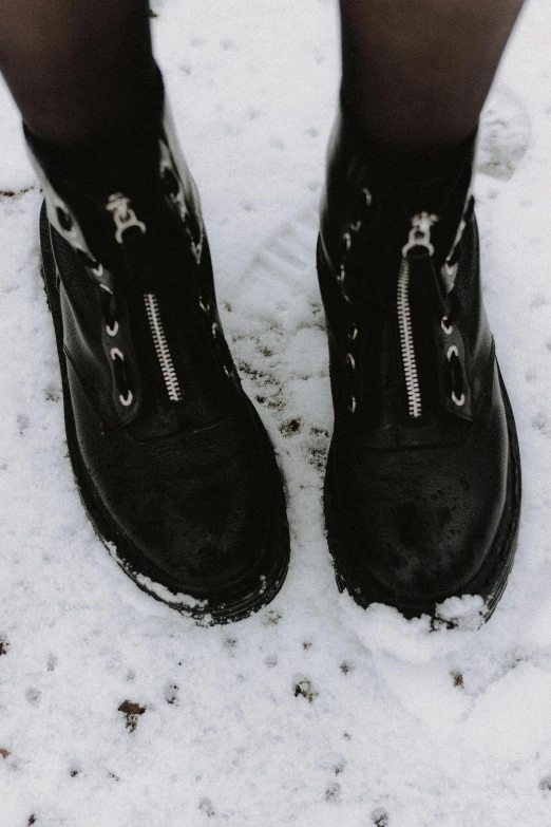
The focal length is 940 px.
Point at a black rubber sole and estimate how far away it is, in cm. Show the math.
Position in the image: (126, 547)
Opposite edges: (40, 214), (243, 617)
Span in the image = √((243 − 40)² + (617 − 214)²) = 451 px
True span ≈ 24.4 cm
Distance from the camera = focal length × true span / span in the image = 940 × 24.4 / 451 = 50.9 cm
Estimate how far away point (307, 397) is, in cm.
59.3
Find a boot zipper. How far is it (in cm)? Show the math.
Position in the image: (149, 299)
Opposite edges: (117, 193), (178, 400)
Span in the image = √((178 − 117)² + (400 − 193)²) = 216 px
True span ≈ 10.6 cm
Distance from the camera = focal length × true span / span in the image = 940 × 10.6 / 216 = 46.1 cm
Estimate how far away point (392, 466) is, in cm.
48.4
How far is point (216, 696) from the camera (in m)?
0.526
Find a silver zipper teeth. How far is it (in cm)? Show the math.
Position in the image: (406, 338)
Opposite edges: (402, 258), (415, 416)
Span in the image = √((415 − 402)² + (416 − 258)²) = 159 px
True span ≈ 7.8 cm
Distance from the camera = focal length × true span / span in the image = 940 × 7.8 / 159 = 46.1 cm
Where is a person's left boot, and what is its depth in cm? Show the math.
Position in the image: (411, 389)
Opposite edges: (343, 114), (432, 613)
Span in the image = √((432 − 343)² + (613 − 114)²) = 507 px
True span ≈ 25.8 cm
Distance from the camera = focal length × true span / span in the image = 940 × 25.8 / 507 = 47.8 cm
